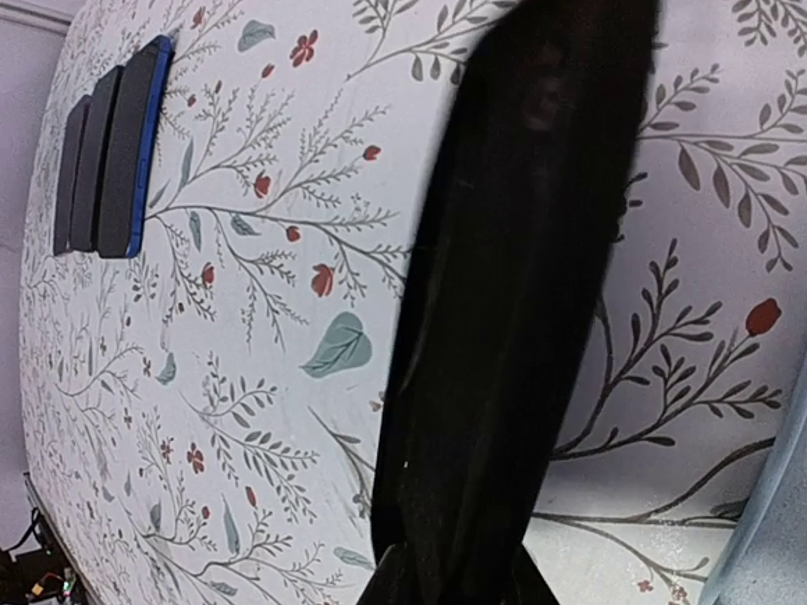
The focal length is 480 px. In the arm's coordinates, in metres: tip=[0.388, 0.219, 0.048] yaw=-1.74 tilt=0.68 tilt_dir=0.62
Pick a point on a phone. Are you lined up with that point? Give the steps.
Phone: pixel (137, 110)
Where the gripper would land if lowered vertically: (520, 506)
Offset right in the picture ≈ -0.234 m
Offset up in the picture ≈ 0.193 m
Picture right, in the arm's axes = (cos(yaw), sin(yaw)) = (cos(-1.74), sin(-1.74)) = (-0.168, -0.986)
Picture up, in the arm's axes = (-sin(yaw), cos(yaw)) = (0.986, -0.168)
Move = offset right · picture right + offset up · picture up = -0.234 · (-0.168, -0.986) + 0.193 · (0.986, -0.168) = (0.230, 0.198) m
Target = tip + move = (0.388, 0.219) + (0.230, 0.198) = (0.618, 0.417) m
Length of the move = √(0.230² + 0.198²) = 0.303 m
Lined up (within 0.02 m)? 0.303 ≥ 0.02, so no
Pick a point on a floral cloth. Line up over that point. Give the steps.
Floral cloth: pixel (205, 374)
Where the gripper would land if lowered vertically: (520, 506)
Offset right in the picture ≈ -0.154 m
Offset up in the picture ≈ 0.033 m
Picture right, in the arm's axes = (cos(yaw), sin(yaw)) = (cos(-1.74), sin(-1.74)) = (-0.168, -0.986)
Picture up, in the arm's axes = (-sin(yaw), cos(yaw)) = (0.986, -0.168)
Move = offset right · picture right + offset up · picture up = -0.154 · (-0.168, -0.986) + 0.033 · (0.986, -0.168) = (0.058, 0.146) m
Target = tip + move = (0.388, 0.219) + (0.058, 0.146) = (0.446, 0.365) m
Length of the move = √(0.058² + 0.146²) = 0.157 m
Lined up to begin with (within 0.02 m)? 0.157 ≥ 0.02, so no
